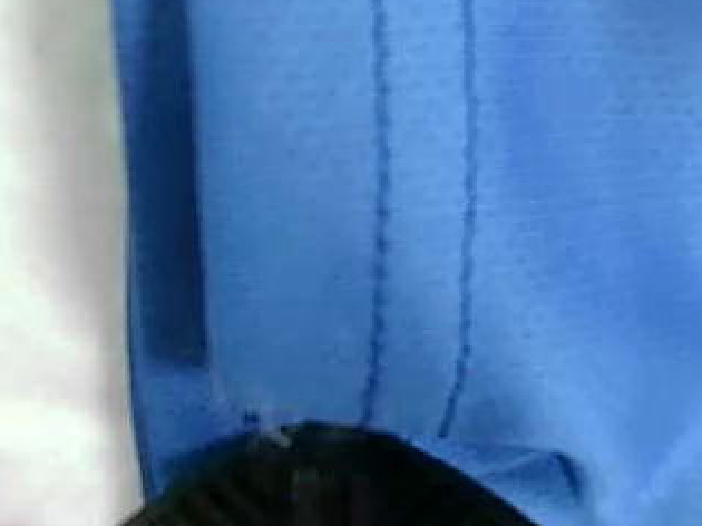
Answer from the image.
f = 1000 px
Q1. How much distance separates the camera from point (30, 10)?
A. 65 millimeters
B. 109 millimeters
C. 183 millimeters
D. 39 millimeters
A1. B.

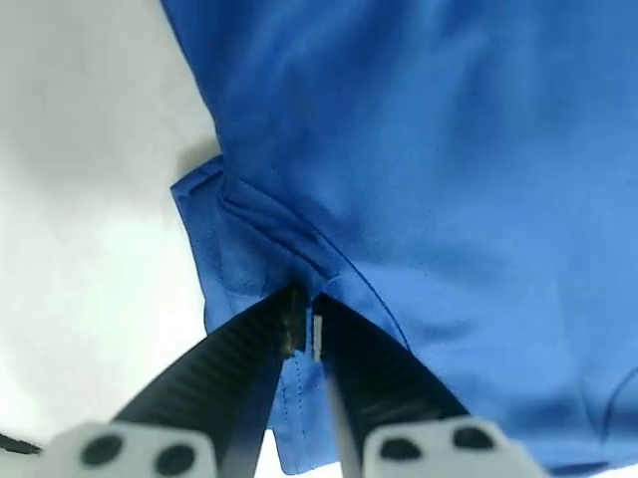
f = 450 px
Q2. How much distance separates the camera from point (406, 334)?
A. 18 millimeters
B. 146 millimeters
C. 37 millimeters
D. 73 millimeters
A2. B.

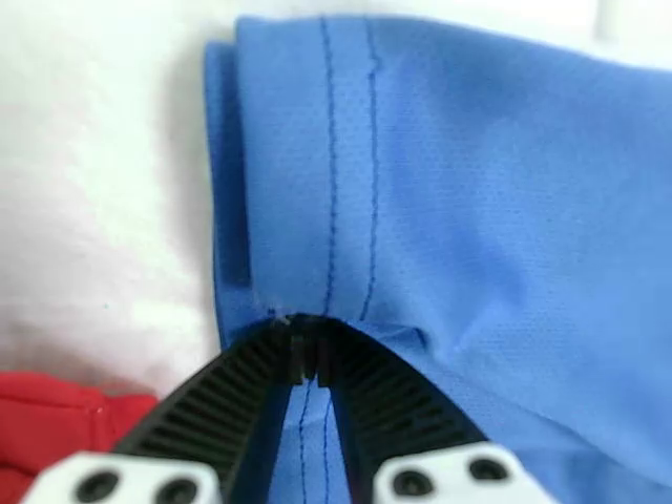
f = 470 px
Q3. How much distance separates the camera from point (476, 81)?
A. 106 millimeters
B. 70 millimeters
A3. A.

